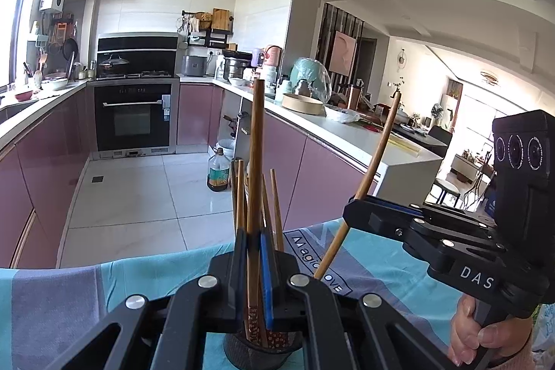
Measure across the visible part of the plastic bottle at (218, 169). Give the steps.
Actual size ≈ 34.8 cm
Edge pixels: (217, 191), (220, 147)
Apparent size = √((220 − 217)² + (191 − 147)²) = 44 px
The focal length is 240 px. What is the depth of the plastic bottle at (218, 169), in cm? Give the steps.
Distance = focal length × actual size / apparent size = 240 × 34.8 / 44 = 189.8 cm
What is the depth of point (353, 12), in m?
2.953
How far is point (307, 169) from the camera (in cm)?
104.8
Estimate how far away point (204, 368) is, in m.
0.199
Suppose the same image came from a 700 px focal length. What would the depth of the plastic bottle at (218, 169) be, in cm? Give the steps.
Distance = focal length × actual size / apparent size = 700 × 34.8 / 44 = 553.6 cm
